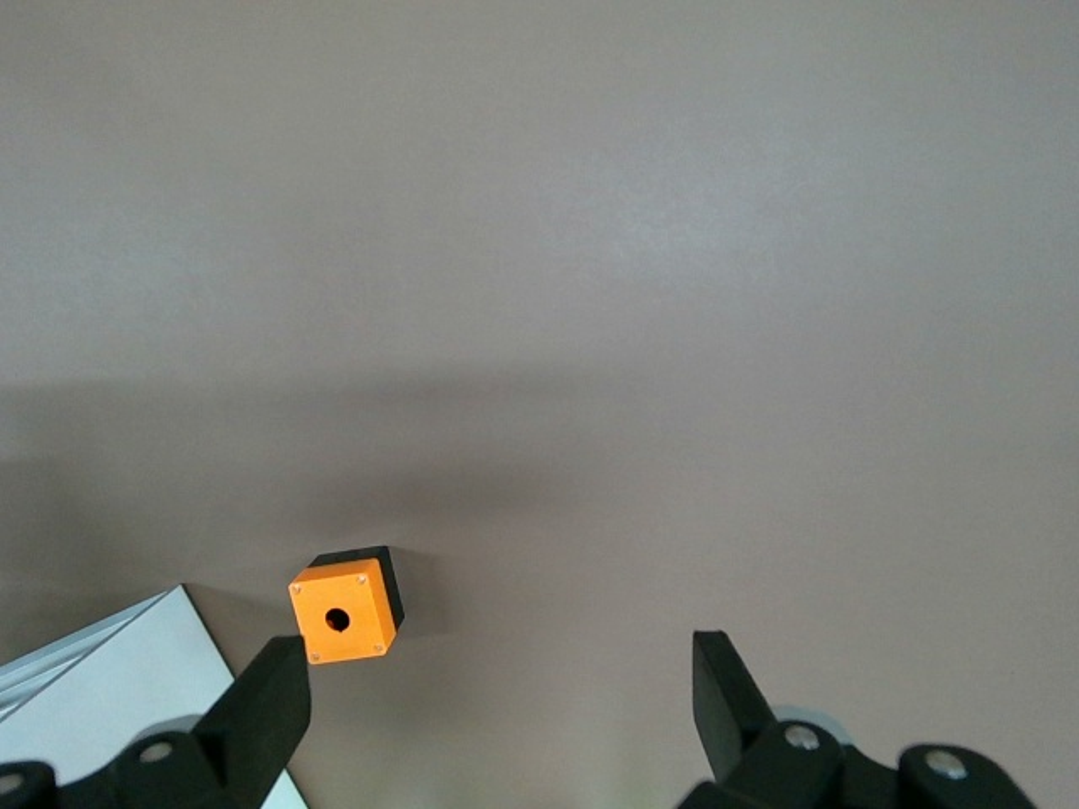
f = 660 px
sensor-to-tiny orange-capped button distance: 0.557m.
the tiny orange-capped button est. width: 0.090m.
